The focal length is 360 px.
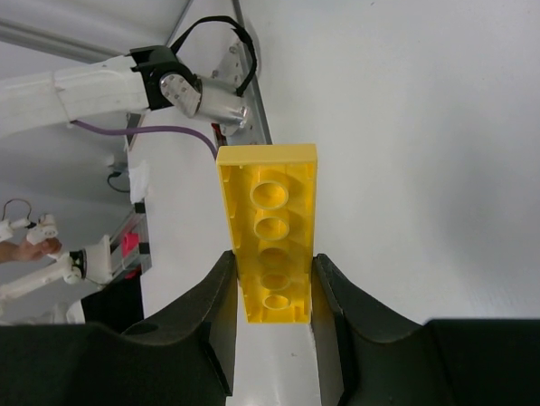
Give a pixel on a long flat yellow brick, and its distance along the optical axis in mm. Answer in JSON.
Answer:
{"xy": [268, 213], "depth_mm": 126}

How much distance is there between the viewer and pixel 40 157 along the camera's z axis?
119.0 cm

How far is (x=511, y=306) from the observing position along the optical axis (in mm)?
263

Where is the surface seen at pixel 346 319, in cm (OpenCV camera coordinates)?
(1.7, 2.6, 7.9)

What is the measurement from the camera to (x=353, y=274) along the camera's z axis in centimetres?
38.7

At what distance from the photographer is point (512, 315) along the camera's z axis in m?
0.263

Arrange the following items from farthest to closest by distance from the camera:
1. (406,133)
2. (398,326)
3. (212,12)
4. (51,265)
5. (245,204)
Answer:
(51,265) > (212,12) > (406,133) > (245,204) > (398,326)

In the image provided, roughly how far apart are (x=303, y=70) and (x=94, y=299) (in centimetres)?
99.8

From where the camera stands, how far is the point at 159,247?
83.5 cm

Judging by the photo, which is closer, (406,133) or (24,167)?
(406,133)

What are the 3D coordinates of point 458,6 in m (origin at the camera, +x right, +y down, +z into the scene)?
(0.165, -0.171, 0.304)

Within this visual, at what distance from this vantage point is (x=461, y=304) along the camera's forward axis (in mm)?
293

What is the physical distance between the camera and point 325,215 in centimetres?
42.5

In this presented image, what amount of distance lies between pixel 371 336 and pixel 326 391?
5.4cm

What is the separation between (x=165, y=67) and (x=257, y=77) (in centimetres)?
14.2

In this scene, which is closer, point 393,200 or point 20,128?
point 393,200

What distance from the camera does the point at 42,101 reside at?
0.431 metres

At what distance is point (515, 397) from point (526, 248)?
0.939 ft
